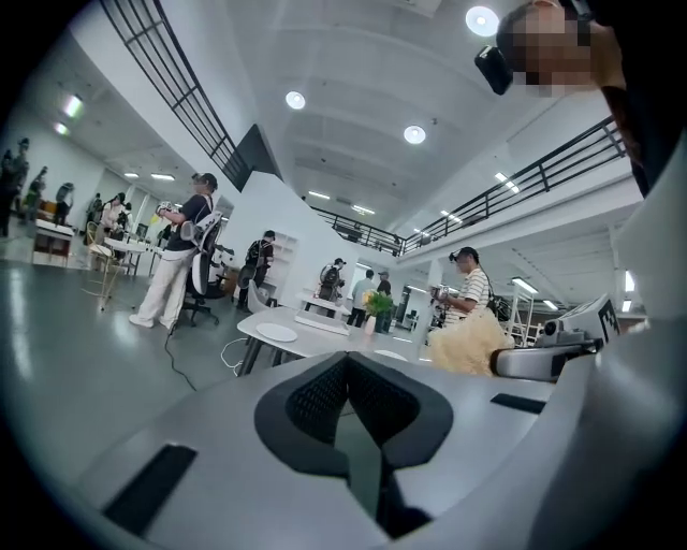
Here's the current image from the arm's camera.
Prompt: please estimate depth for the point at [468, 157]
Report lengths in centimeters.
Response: about 283.1 centimeters

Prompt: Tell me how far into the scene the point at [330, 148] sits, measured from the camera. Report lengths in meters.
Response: about 4.412 meters

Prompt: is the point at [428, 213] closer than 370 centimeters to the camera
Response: nope

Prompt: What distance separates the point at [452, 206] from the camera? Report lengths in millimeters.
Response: about 3756 millimeters

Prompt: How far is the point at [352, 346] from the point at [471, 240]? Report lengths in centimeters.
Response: about 324.5 centimeters

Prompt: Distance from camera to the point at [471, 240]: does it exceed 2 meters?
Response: yep

